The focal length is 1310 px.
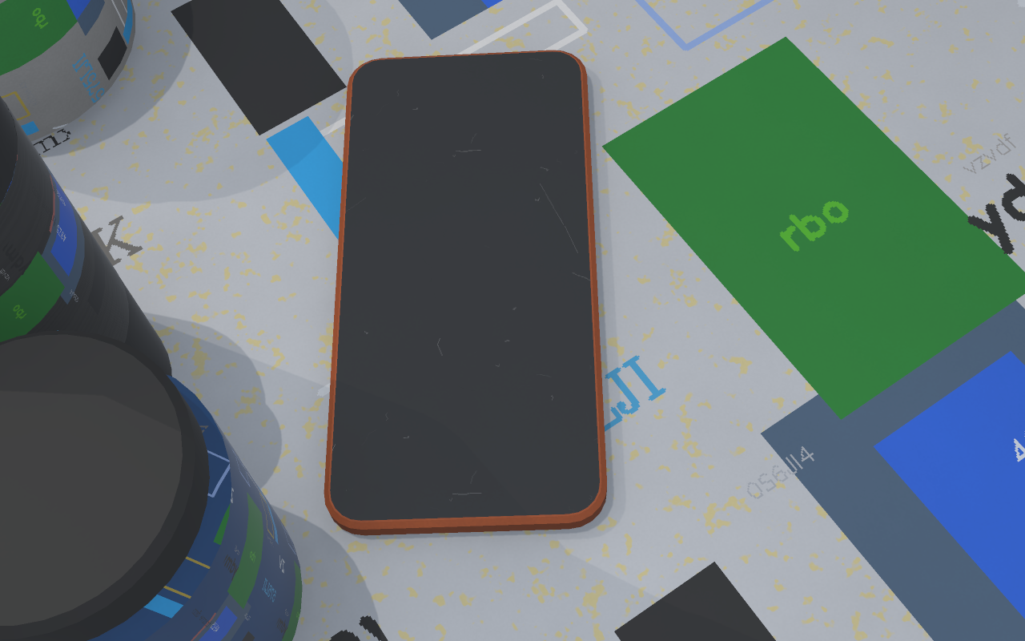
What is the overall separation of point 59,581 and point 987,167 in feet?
0.958

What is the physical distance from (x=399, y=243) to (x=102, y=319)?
0.095 m

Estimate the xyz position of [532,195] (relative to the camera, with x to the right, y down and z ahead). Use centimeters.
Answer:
(0.6, -3.8, 39.4)

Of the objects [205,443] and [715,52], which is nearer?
[205,443]

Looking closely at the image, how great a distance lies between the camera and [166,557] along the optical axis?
0.839 ft

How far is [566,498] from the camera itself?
349mm

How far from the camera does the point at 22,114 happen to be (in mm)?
406

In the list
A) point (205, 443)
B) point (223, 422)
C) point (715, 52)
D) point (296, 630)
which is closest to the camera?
point (205, 443)

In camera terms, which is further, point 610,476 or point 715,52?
point 715,52

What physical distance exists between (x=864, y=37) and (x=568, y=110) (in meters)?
0.102

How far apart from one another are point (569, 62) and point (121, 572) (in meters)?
0.231

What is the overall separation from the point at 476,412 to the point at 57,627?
0.465 ft

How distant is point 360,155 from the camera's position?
0.405m

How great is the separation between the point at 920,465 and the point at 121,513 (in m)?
0.213

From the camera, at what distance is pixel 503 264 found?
1.258 feet

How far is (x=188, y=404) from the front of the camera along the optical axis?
285 millimetres

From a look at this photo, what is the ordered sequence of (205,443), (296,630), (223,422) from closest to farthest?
(205,443)
(296,630)
(223,422)

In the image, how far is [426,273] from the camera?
384 mm

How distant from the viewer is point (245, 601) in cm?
29.6

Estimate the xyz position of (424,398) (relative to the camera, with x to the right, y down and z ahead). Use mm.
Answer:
(-25, 22, 365)

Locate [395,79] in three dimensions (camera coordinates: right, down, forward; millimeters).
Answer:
(-37, -77, 417)

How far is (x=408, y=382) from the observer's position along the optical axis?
36.7 cm
